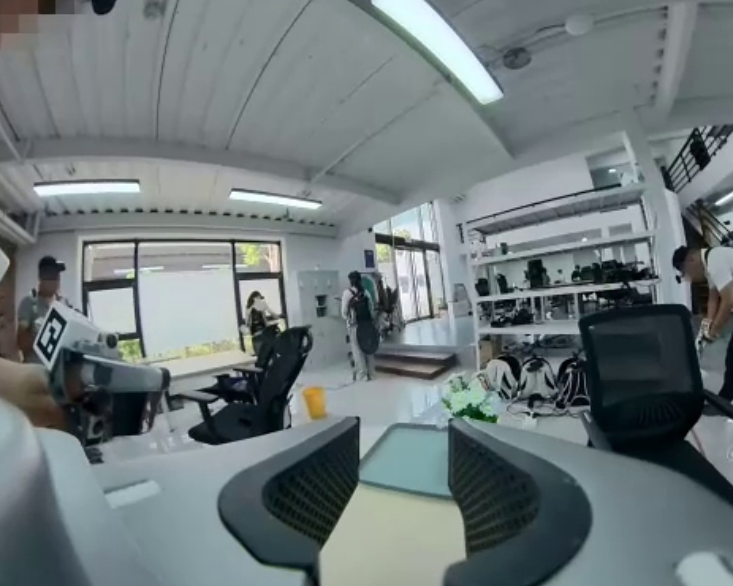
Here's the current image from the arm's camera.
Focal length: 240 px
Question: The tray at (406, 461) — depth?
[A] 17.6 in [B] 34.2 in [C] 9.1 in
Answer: [A] 17.6 in

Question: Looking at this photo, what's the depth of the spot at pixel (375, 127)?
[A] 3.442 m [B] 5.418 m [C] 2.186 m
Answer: [C] 2.186 m

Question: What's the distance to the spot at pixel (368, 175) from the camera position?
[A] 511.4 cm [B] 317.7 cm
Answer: [B] 317.7 cm

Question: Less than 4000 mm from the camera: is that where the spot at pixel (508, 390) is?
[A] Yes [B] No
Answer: [A] Yes

